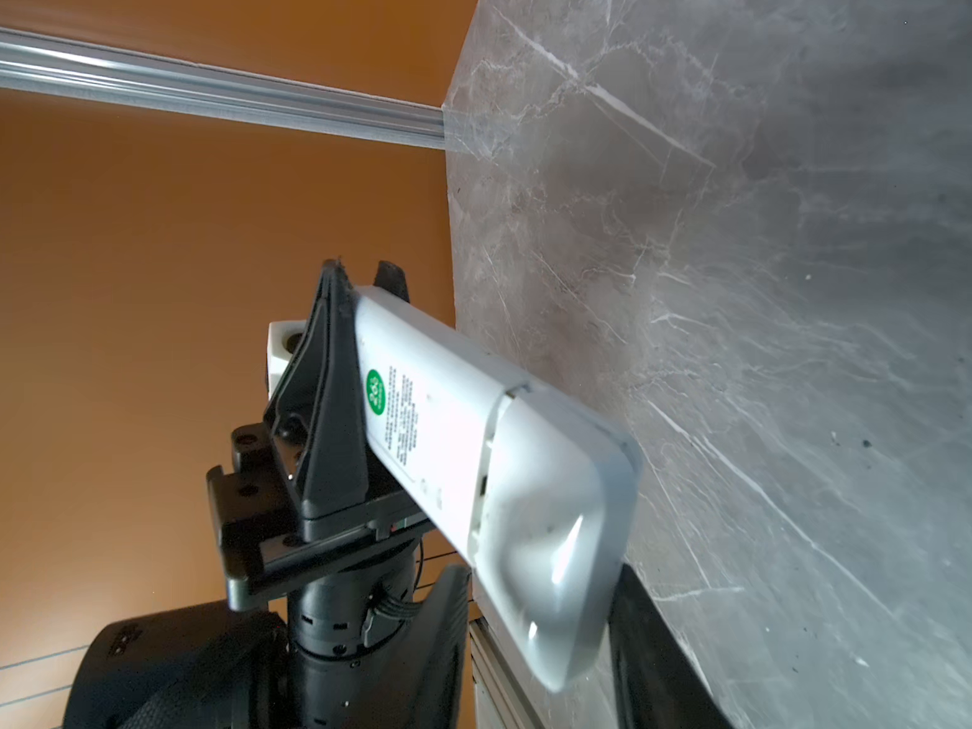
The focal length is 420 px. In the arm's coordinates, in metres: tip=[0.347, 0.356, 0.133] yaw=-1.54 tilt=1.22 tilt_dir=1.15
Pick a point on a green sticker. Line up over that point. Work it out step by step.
Green sticker: pixel (377, 398)
Spot straight below the gripper: (537, 583)
Error right in the image ~ -0.067 m
Error up in the image ~ 0.031 m
Image right, in the arm's axes = (cos(yaw), sin(yaw)) = (cos(-1.54), sin(-1.54)) = (0.031, -1.000)
Image up, in the arm's axes = (-sin(yaw), cos(yaw)) = (1.000, 0.031)
Move = error right * image right + error up * image up = -0.067 * (0.031, -1.000) + 0.031 * (1.000, 0.031) = (0.029, 0.068) m
New position = tip + move = (0.347, 0.356) + (0.029, 0.068) = (0.376, 0.424) m
Distance to move = sqrt(0.029**2 + 0.068**2) = 0.074 m
Lined up before the move (within 0.02 m)? 0.074 >= 0.02, so no
